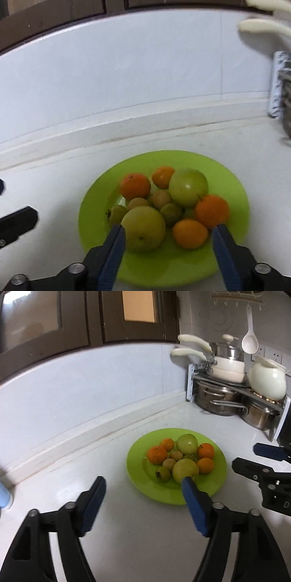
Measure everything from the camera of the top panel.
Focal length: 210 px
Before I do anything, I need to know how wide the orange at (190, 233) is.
approximately 37 millimeters

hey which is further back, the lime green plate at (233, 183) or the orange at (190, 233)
the lime green plate

